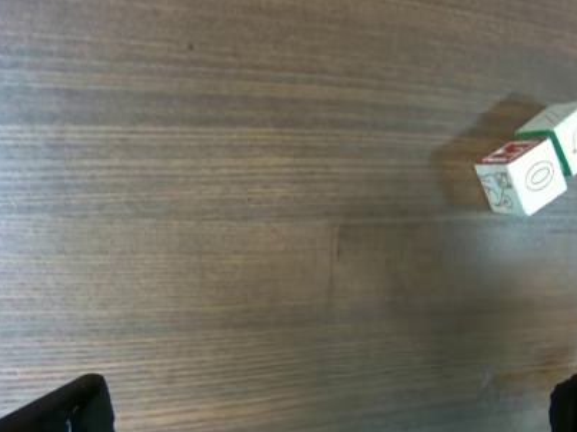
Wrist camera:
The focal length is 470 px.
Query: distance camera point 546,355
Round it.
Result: 28 centimetres
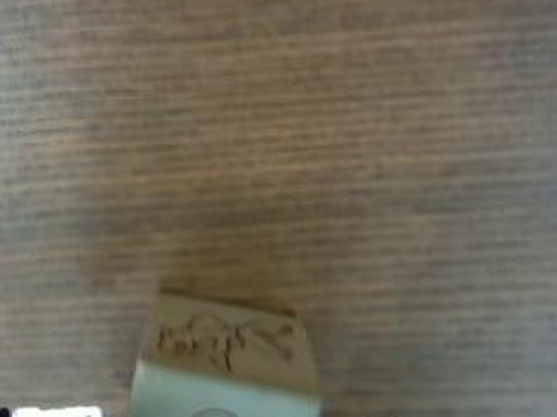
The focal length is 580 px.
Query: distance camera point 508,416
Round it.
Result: 13 centimetres
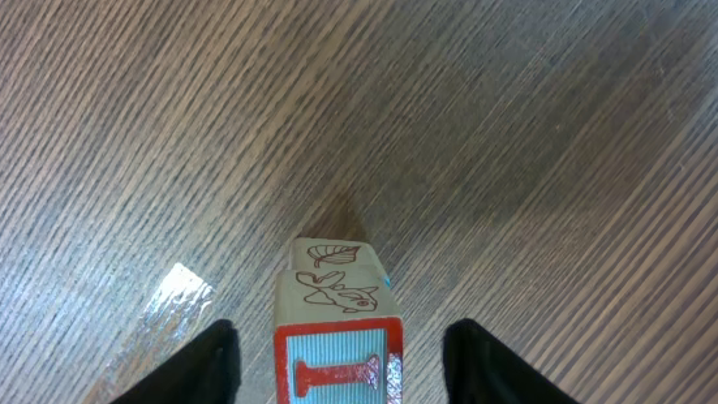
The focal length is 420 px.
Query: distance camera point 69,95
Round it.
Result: 13 centimetres
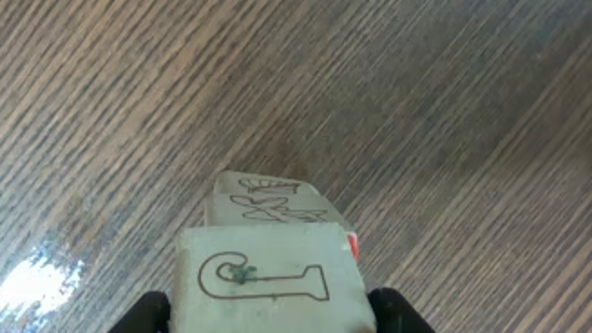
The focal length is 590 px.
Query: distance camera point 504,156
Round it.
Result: 19 centimetres
